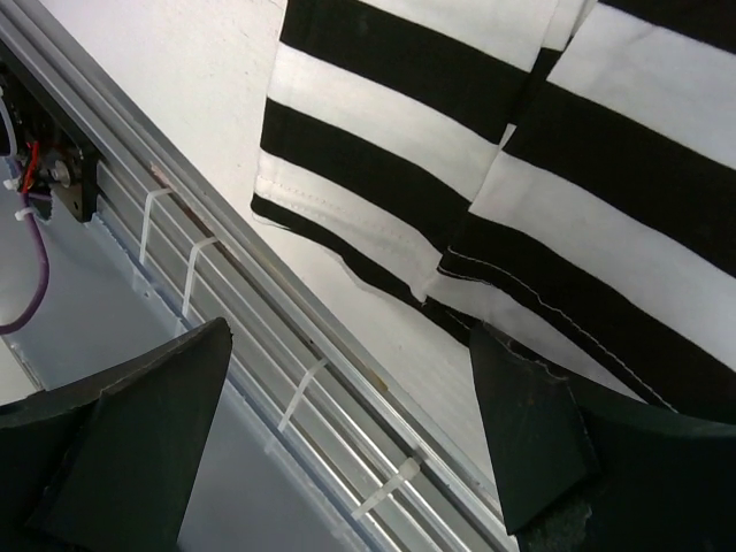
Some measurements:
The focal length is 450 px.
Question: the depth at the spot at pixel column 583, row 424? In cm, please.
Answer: Close to 7cm.

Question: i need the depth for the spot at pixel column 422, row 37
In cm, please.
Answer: Roughly 13cm from the viewpoint.

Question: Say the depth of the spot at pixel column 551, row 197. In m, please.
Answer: Roughly 0.12m.

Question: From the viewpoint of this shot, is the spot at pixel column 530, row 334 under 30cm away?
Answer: Yep.

